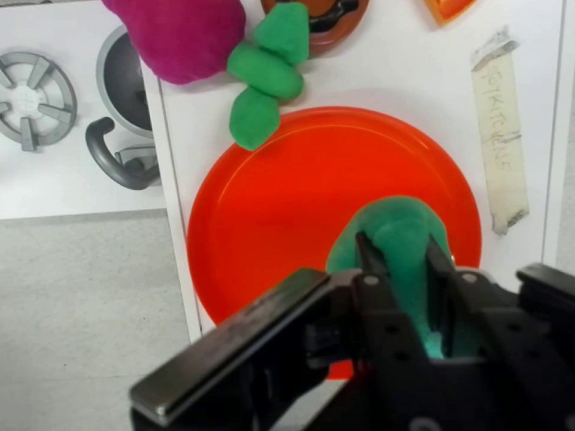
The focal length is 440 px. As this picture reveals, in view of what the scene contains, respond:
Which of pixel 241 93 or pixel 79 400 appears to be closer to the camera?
pixel 241 93

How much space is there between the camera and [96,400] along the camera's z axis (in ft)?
4.695

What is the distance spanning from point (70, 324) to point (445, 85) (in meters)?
1.370

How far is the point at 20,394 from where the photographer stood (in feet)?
4.737

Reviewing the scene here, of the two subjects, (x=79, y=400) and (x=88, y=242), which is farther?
(x=79, y=400)

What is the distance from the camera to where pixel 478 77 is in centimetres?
25.8

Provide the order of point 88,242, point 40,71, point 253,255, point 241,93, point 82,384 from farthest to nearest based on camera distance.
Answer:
point 82,384
point 88,242
point 40,71
point 253,255
point 241,93

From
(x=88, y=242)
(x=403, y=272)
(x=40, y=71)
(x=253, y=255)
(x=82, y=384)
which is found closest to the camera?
(x=403, y=272)

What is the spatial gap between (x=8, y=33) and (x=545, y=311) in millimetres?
767

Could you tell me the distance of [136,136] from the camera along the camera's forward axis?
2.264ft

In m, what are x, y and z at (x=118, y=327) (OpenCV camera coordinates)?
(-0.496, 0.333, 1.344)

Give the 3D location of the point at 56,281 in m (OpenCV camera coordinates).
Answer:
(-0.654, 0.189, 1.306)

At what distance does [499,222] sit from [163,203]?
55.5 cm

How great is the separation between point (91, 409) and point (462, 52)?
5.129 ft

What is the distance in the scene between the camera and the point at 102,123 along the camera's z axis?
0.568m

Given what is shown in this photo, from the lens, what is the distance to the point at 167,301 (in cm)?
131.2

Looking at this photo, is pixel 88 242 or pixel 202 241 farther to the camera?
pixel 88 242

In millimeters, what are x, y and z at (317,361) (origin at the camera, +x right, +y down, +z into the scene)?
(8, 41, 122)

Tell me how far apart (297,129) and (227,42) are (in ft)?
0.212

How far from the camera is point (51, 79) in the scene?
0.660 metres

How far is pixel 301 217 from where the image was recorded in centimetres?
29.1

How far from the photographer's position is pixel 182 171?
0.290 meters

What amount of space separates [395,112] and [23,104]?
23.93 inches
